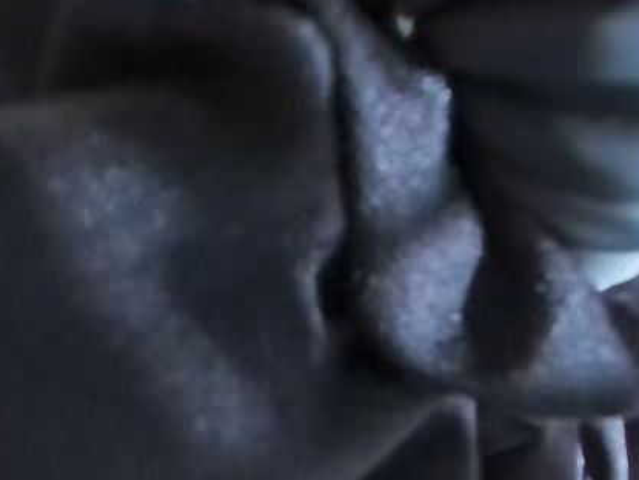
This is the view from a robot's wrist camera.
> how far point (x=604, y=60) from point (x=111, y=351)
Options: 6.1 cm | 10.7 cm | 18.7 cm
6.1 cm
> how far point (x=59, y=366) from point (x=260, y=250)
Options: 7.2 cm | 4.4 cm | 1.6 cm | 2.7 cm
2.7 cm
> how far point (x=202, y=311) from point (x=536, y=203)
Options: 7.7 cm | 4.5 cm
4.5 cm
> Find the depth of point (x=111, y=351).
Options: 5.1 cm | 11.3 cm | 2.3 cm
5.1 cm
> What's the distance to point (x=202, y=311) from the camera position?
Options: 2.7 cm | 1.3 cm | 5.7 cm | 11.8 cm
5.7 cm
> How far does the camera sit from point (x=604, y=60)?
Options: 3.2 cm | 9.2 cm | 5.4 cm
5.4 cm
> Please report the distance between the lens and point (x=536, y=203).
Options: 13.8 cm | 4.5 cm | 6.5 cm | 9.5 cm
6.5 cm
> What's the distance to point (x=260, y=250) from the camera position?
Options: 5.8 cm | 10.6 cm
5.8 cm
